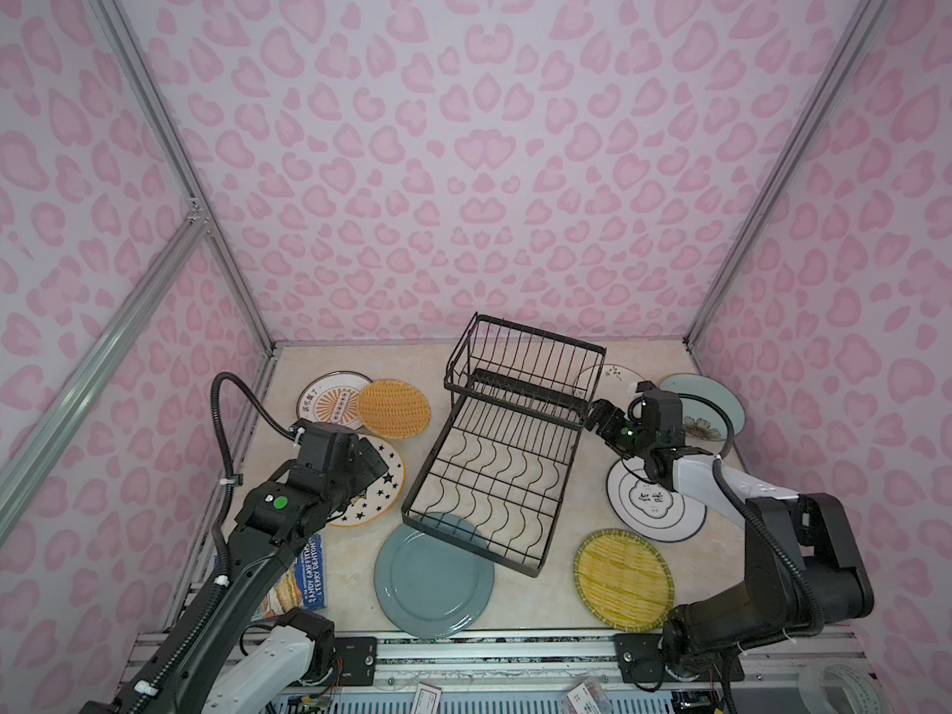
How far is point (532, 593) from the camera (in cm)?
82.3
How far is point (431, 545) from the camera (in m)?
0.870
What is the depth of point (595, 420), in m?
0.847
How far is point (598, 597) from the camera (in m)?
0.806
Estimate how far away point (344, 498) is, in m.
0.632
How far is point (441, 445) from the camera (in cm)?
97.9
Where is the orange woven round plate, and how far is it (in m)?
(391, 409), 1.065 m
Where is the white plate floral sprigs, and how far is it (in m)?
(614, 384), 0.889 m
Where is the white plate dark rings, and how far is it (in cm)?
(655, 511), 91.4 cm
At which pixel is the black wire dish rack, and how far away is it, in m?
(494, 485), 0.933 m
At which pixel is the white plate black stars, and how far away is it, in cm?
(385, 494), 93.5 cm
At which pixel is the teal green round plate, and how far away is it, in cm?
(445, 592), 81.4 cm
